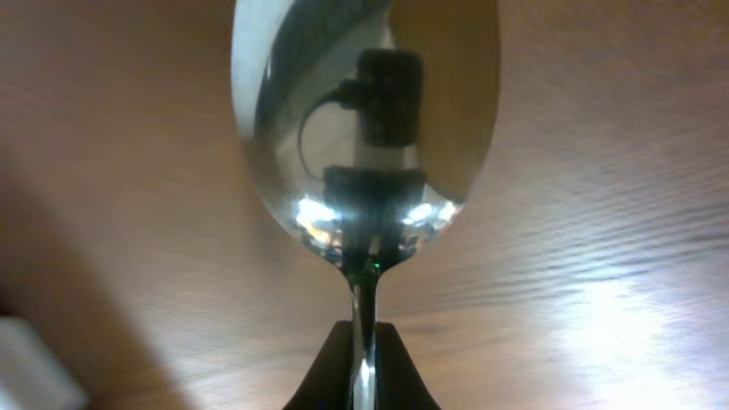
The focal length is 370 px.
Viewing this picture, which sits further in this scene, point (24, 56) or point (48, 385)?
point (48, 385)

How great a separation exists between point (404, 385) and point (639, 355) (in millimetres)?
207

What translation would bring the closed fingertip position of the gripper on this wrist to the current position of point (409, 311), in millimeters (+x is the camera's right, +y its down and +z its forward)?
(28, 26, 115)

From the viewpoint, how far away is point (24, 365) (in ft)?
0.81

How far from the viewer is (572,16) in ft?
0.50

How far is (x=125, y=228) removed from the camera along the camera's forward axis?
0.22 m

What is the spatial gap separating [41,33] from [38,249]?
13.3 cm

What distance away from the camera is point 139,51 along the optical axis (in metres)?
0.18

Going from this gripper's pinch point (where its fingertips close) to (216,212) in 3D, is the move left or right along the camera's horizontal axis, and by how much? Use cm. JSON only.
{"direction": "left", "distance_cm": 8.0}

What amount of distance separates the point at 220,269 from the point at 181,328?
0.188ft

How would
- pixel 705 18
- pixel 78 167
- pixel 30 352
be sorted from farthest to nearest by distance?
pixel 30 352 → pixel 78 167 → pixel 705 18

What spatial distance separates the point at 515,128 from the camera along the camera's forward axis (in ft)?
0.56

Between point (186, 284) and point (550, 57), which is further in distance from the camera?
point (186, 284)

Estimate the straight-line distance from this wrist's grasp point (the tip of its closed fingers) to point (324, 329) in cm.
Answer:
13.6

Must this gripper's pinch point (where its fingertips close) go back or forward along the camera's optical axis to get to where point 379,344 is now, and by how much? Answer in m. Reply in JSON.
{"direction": "back", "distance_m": 0.017}

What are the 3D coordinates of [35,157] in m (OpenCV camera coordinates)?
(-0.188, -0.026, 0.211)

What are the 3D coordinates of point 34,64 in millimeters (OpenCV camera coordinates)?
(-171, -73, 192)

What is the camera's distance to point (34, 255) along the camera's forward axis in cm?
23.6

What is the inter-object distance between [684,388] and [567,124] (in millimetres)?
166

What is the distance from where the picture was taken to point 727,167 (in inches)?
6.40

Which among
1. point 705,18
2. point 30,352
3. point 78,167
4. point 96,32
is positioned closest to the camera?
point 705,18

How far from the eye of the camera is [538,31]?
15.5 centimetres

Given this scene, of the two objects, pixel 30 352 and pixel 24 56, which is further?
pixel 30 352

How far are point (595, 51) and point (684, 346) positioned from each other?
0.532ft

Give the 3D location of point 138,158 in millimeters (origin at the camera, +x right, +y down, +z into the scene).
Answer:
(-122, -25, 202)

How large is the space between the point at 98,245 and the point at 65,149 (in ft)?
0.20

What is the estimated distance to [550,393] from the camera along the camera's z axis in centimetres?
21.5
